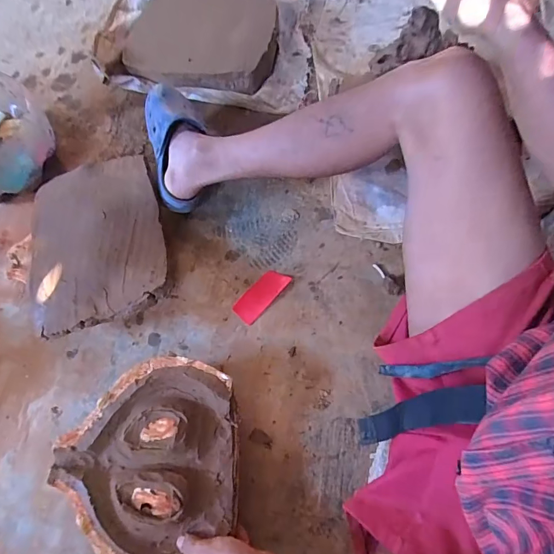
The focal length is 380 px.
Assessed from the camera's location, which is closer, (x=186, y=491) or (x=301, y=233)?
(x=186, y=491)

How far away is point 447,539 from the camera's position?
36.9 cm

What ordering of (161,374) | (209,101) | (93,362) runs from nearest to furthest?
(161,374), (93,362), (209,101)

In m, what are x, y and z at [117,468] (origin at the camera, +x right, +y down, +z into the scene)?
(-0.226, 0.271, 0.509)

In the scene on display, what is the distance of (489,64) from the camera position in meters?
0.425

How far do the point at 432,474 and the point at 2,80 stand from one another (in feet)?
3.246

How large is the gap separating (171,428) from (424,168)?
48.6 centimetres

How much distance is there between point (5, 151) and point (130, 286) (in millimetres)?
349

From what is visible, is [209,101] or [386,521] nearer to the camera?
[386,521]

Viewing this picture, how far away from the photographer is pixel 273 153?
0.595 m

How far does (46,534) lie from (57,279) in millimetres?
374

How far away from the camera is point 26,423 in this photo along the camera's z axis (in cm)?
57.0

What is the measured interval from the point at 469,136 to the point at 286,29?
0.610 metres

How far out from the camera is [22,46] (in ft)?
2.999

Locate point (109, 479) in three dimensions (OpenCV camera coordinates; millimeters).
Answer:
(-235, 284, 503)

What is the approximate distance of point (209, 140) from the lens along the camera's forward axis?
2.073 ft

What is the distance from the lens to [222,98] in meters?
0.809

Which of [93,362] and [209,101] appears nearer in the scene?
[93,362]

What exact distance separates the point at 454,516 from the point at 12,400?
644mm

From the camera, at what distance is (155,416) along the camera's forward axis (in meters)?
0.514

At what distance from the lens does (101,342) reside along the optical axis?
619 mm

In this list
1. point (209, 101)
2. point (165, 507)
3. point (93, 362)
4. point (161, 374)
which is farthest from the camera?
point (209, 101)

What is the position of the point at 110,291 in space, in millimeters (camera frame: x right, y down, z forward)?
(-266, 24, 586)
